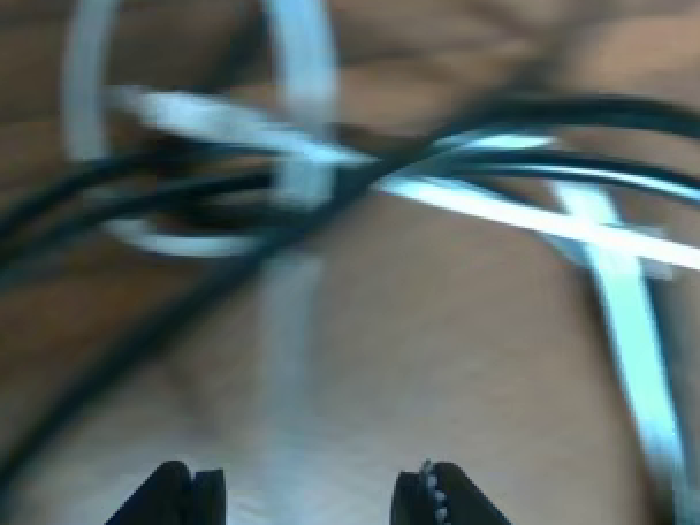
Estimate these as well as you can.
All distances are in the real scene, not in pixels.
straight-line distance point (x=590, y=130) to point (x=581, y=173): 0.01 metres
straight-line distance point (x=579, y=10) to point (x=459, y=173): 0.05 metres
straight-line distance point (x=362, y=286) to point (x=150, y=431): 0.05 metres
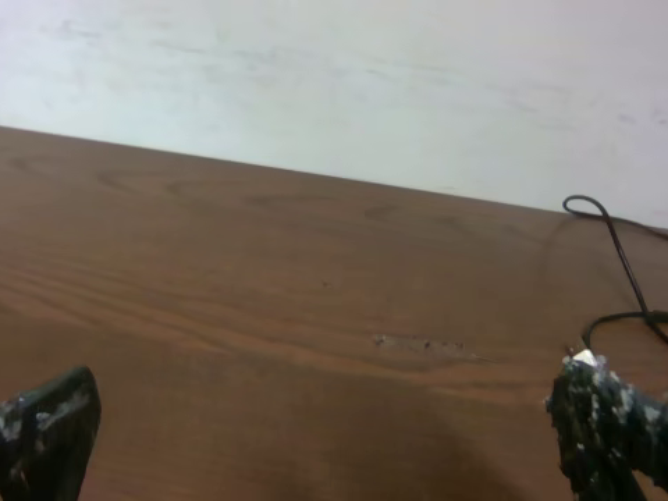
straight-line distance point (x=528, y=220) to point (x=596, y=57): 0.19 metres
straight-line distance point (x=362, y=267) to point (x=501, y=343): 0.14 metres
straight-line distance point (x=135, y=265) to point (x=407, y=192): 0.35 metres
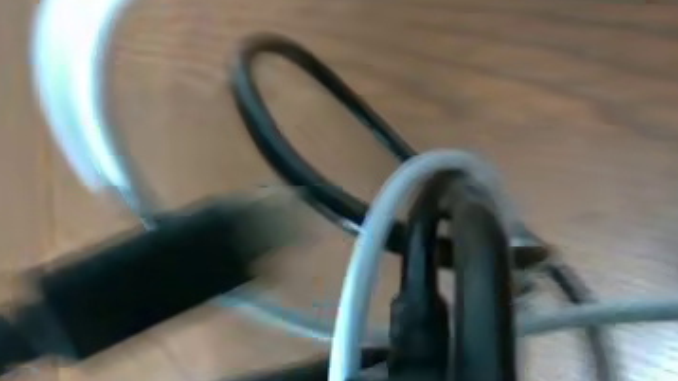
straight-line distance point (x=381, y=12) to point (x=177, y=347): 0.37 metres
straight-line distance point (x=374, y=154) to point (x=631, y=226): 0.14 metres
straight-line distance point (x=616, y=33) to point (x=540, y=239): 0.09 metres
